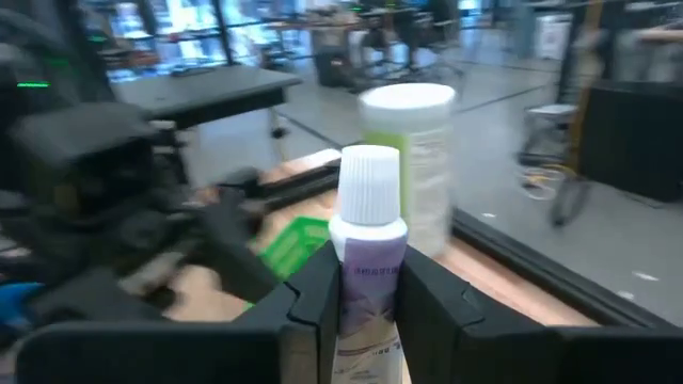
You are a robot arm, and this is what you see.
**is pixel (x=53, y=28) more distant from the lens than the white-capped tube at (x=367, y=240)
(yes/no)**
Yes

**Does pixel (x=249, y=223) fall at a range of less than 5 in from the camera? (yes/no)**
No

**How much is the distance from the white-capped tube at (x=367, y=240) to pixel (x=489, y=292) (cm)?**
Roughly 37.2 cm

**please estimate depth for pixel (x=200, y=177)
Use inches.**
Roughly 108.7 in

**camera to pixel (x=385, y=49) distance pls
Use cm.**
Roughly 421.3 cm

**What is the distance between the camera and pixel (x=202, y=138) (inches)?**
Roughly 144.1 in

